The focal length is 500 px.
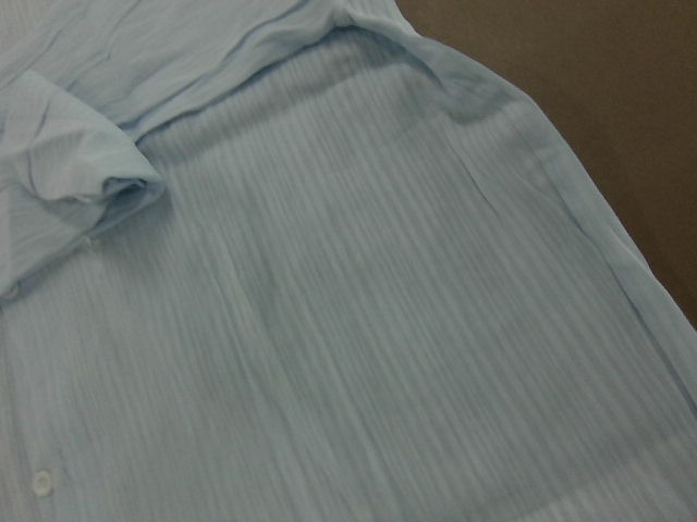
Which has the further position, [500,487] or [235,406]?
[235,406]

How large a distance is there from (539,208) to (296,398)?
5.35 inches

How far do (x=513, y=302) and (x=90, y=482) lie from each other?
0.219 meters

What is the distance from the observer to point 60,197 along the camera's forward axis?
261mm

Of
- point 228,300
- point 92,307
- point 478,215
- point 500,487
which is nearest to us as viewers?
point 500,487

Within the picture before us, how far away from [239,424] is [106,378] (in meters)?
0.079

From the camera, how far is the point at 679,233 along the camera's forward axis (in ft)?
0.660

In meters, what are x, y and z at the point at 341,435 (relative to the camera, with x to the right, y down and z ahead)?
(-0.004, 0.077, 0.219)

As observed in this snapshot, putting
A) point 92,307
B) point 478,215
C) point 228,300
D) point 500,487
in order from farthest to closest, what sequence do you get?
point 92,307, point 228,300, point 478,215, point 500,487

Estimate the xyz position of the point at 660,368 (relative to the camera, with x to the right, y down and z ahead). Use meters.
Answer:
(0.119, 0.042, 0.192)

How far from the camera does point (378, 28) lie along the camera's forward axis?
9.60 inches

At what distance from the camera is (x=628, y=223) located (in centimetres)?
20.7

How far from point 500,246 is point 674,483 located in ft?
0.355

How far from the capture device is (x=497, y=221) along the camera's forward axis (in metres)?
0.221

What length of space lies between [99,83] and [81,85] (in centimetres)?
1.4

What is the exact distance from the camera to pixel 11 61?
1.082ft

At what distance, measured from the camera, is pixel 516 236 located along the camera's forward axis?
21.7cm

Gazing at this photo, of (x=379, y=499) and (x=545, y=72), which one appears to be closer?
(x=379, y=499)

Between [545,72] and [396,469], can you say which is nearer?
[396,469]

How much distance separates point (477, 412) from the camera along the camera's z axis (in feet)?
0.677

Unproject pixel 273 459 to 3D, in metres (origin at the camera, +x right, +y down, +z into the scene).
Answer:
(-0.034, 0.088, 0.222)

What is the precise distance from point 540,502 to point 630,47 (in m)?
0.197

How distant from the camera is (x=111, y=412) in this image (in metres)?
0.252
